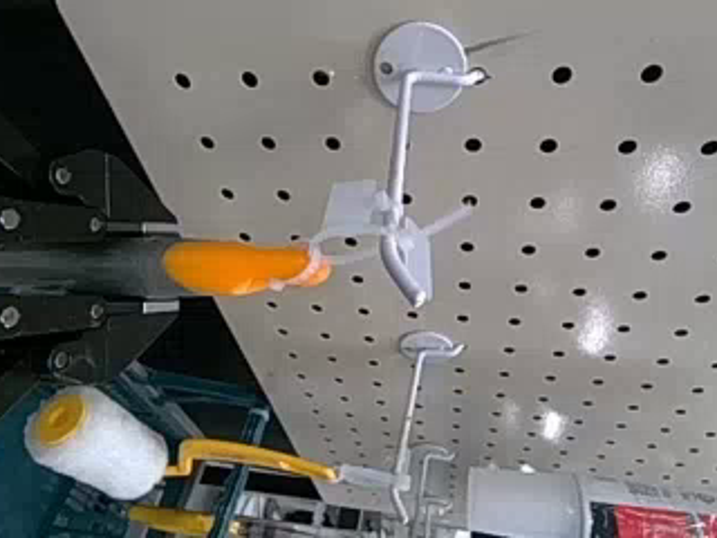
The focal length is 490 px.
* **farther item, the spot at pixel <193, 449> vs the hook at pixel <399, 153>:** The spot at pixel <193, 449>
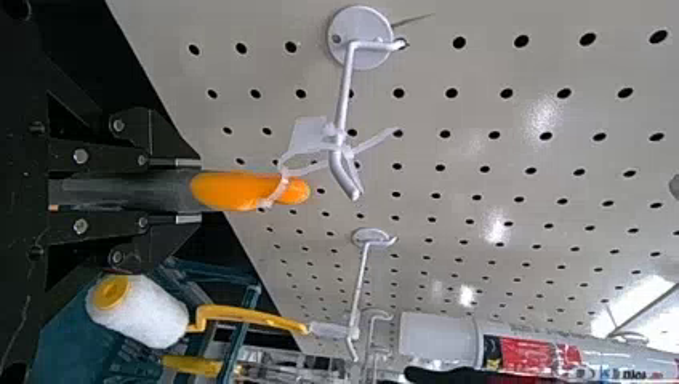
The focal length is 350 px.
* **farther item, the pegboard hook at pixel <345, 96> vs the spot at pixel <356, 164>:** The spot at pixel <356, 164>
